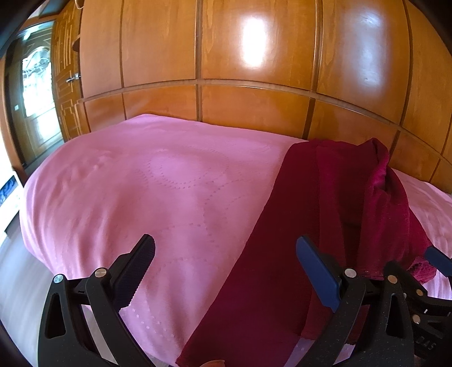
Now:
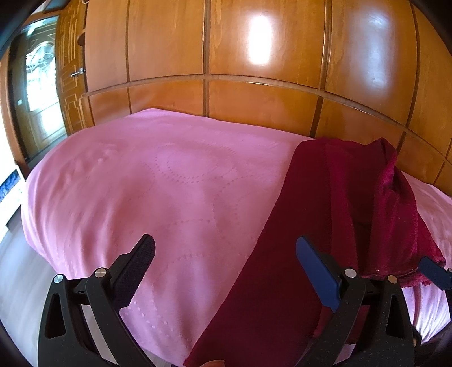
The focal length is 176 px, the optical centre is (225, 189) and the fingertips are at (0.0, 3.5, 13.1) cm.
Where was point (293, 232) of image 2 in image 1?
[282, 234]
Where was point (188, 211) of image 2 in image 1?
[180, 216]
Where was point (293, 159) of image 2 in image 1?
[284, 162]
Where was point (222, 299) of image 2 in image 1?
[211, 299]
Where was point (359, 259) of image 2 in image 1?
[347, 260]
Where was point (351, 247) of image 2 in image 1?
[339, 247]
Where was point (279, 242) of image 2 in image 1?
[268, 244]
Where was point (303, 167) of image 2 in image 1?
[293, 169]
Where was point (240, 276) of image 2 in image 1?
[229, 277]
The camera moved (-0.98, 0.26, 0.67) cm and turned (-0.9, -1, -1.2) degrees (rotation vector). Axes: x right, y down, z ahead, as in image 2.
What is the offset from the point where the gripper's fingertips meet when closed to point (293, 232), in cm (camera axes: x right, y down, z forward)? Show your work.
Same point in image 1: (282, 234)
Lens distortion: too large to triangulate
Depth ≈ 18.5 cm
Right of the camera ≈ 7.7 cm
Down from the camera ≈ 4.9 cm
From the fingertips = (right, down, depth) - fingertips = (7.7, 4.9, 18.5) - (0.0, 3.5, 13.1) = (7.7, 1.4, 5.4) cm
Between the fingers? no
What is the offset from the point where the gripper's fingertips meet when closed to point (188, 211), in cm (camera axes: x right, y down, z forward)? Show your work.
Same point in image 1: (180, 216)
Lens distortion: small
Corrected for the turn = (180, 216) rotated by (0.9, 1, 1.2) degrees = (183, 212)
Shift in x = 183 - 188 = -5 px, too small to triangulate
Depth ≈ 21.8 cm
Right of the camera = (x - centre x) · depth / focal length = (188 - 225) · 21.8 / 176 = -4.6 cm
Down from the camera = (y - centre y) · depth / focal length = (211 - 189) · 21.8 / 176 = 2.7 cm
From the fingertips = (right, down, depth) - fingertips = (-4.6, 2.7, 21.8) - (0.0, 3.5, 13.1) = (-4.6, -0.8, 8.7) cm
Between the fingers? no
